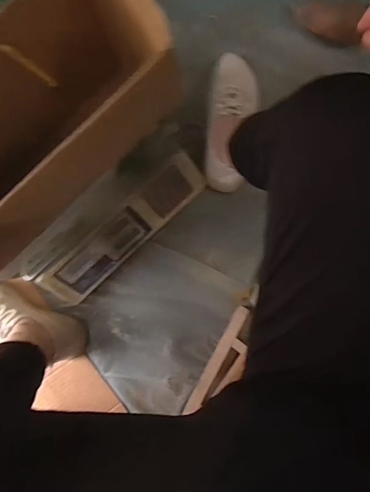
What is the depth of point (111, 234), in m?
0.68
